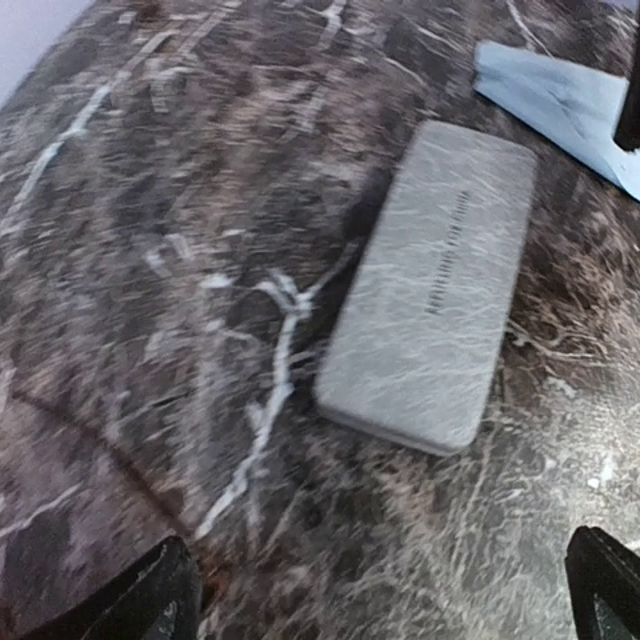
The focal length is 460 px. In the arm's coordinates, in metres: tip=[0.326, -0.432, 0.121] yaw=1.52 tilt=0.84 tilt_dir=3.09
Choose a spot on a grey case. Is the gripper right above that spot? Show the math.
Grey case: at (407, 370)
Where the gripper would land: (383, 541)
Gap right in the picture ≈ 0.010 m
Gap up in the picture ≈ 0.067 m
Picture right, in the arm's axes = (cos(yaw), sin(yaw)) = (cos(1.52), sin(1.52)) = (0.051, 0.999)
Picture up, in the arm's axes = (-sin(yaw), cos(yaw)) = (-0.999, 0.051)
Move = gap right · picture right + gap up · picture up = 0.010 · (0.051, 0.999) + 0.067 · (-0.999, 0.051) = (-0.066, 0.013) m
Goal = tip + move = (0.326, -0.432) + (-0.066, 0.013) = (0.260, -0.419) m
Length of the move = √((-0.066)² + 0.013²) = 0.067 m
Lined up (within 0.02 m)? 0.067 ≥ 0.02, so no
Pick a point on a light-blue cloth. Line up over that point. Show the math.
Light-blue cloth: at (567, 100)
Where the gripper would land: (383, 541)
Gap right in the picture ≈ 0.135 m
Gap up in the picture ≈ 0.267 m
Picture right, in the arm's axes = (cos(yaw), sin(yaw)) = (cos(1.52), sin(1.52)) = (0.051, 0.999)
Picture up, in the arm's axes = (-sin(yaw), cos(yaw)) = (-0.999, 0.051)
Move = gap right · picture right + gap up · picture up = 0.135 · (0.051, 0.999) + 0.267 · (-0.999, 0.051) = (-0.260, 0.148) m
Goal = tip + move = (0.326, -0.432) + (-0.260, 0.148) = (0.066, -0.284) m
Length of the move = √((-0.260)² + 0.148²) = 0.299 m
Lined up before moving (within 0.02 m)? 0.299 ≥ 0.02, so no
